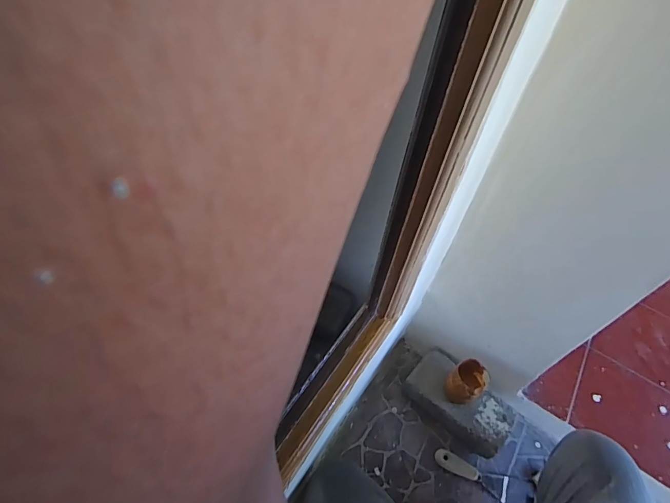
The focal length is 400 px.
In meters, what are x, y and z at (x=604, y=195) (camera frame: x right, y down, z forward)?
(0.321, -0.067, 0.473)

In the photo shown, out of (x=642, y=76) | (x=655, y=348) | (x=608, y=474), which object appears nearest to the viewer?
(x=642, y=76)

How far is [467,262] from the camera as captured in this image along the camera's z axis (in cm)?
65.0

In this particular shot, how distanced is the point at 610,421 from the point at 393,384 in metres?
0.428

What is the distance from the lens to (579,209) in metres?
0.500

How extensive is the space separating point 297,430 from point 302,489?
10.14 inches

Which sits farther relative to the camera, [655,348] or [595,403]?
[655,348]

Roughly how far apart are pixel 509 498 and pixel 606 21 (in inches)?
30.52

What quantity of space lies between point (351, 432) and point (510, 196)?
53.8 centimetres

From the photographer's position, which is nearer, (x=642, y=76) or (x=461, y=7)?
(x=461, y=7)

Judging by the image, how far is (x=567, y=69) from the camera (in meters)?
0.400

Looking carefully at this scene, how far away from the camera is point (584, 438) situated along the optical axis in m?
0.641

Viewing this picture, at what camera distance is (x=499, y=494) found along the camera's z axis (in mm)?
739

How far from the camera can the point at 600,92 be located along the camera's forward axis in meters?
0.401

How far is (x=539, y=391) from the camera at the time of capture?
2.673ft

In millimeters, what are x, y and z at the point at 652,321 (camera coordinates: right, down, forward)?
(749, 164, 938)

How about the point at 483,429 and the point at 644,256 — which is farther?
the point at 483,429

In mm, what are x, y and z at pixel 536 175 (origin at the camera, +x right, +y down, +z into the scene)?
(252, -95, 497)

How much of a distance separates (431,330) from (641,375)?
18.19 inches

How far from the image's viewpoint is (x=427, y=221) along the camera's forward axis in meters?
0.416

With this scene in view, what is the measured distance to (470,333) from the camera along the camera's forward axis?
0.764m

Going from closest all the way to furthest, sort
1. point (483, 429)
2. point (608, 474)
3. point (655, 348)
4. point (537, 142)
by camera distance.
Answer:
point (537, 142) → point (608, 474) → point (483, 429) → point (655, 348)

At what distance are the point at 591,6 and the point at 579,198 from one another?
8.51 inches
